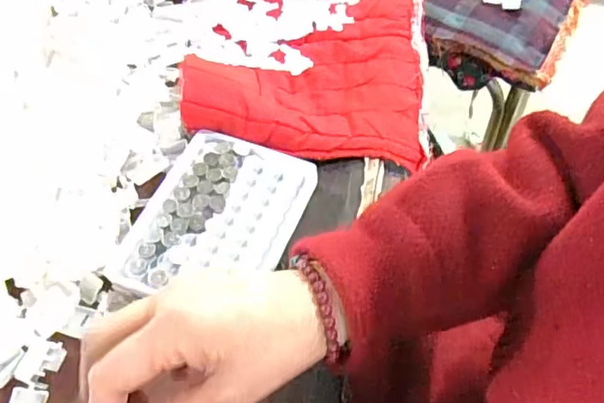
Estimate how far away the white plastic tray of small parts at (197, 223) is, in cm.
38.2
